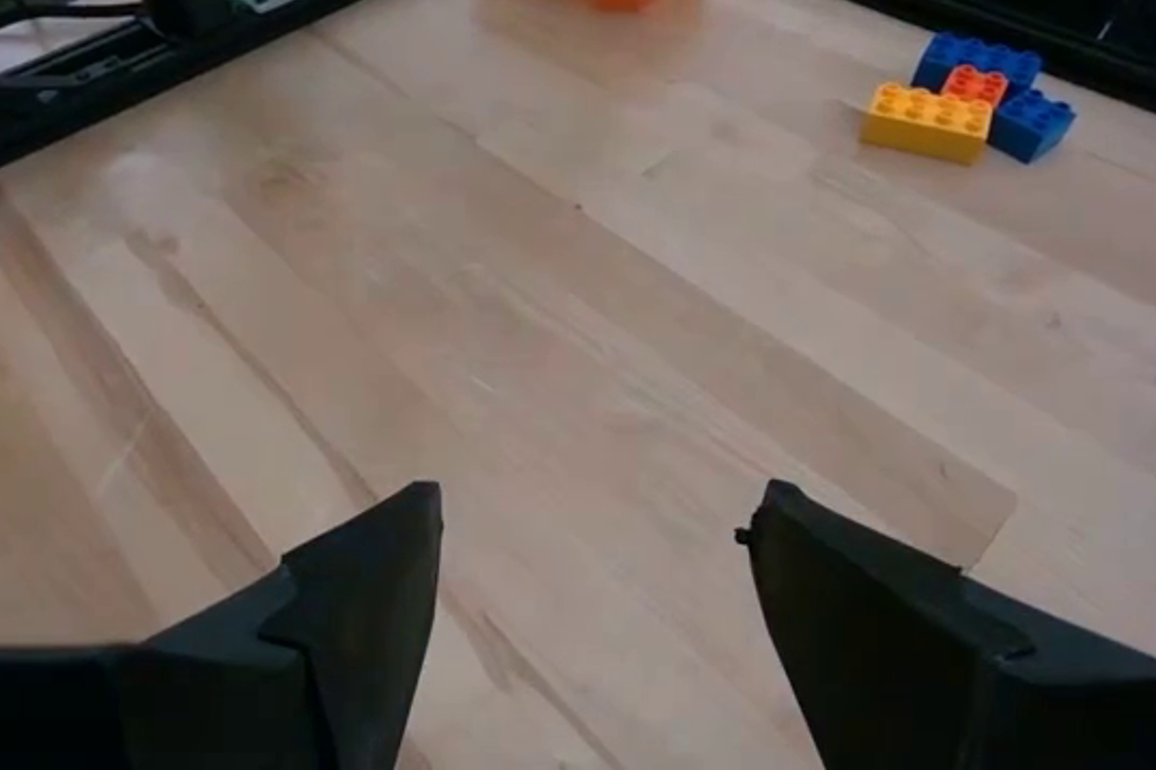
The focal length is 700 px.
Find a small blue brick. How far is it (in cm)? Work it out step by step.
Position in the image: (1034, 121)
Edge pixels: (1012, 156), (1044, 98)
Size in the image = sqrt((1044 - 1012)^2 + (156 - 98)^2) = 66 px
True size: about 3.9 cm
Depth = focal length * true size / size in the image = 700 * 3.9 / 66 = 41.4 cm
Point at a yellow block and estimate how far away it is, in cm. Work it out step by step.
Position in the image: (924, 123)
Edge pixels: (868, 110), (986, 135)
Size in the image = sqrt((986 - 868)^2 + (135 - 110)^2) = 121 px
True size: about 6.4 cm
Depth = focal length * true size / size in the image = 700 * 6.4 / 121 = 37.0 cm
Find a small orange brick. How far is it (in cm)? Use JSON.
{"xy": [976, 84], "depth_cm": 40.9}
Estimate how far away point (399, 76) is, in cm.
48.4
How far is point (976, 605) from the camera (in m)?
0.067
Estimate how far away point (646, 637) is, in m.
0.258
